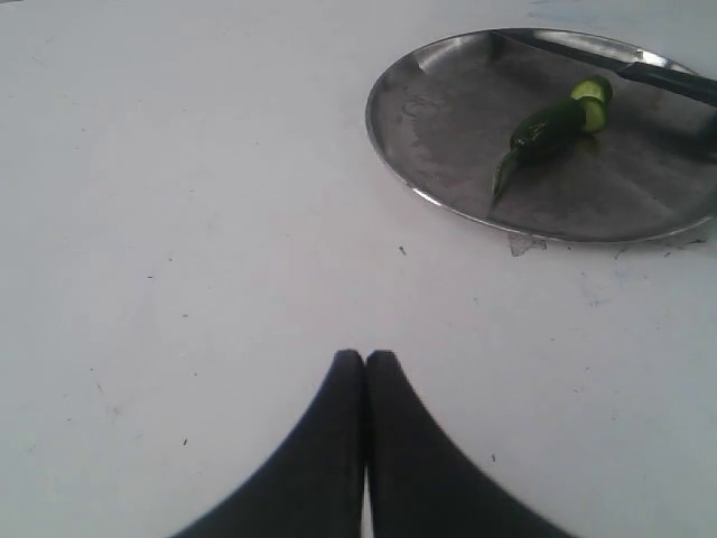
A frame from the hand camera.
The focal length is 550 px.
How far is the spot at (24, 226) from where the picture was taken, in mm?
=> About 331 millimeters.
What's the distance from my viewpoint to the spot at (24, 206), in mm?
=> About 344 millimeters.
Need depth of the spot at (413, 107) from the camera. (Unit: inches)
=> About 16.3 inches.
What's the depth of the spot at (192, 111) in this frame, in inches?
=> About 17.0 inches.
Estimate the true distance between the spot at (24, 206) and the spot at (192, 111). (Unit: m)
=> About 0.142 meters.
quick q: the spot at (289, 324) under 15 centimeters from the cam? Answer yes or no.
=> No.
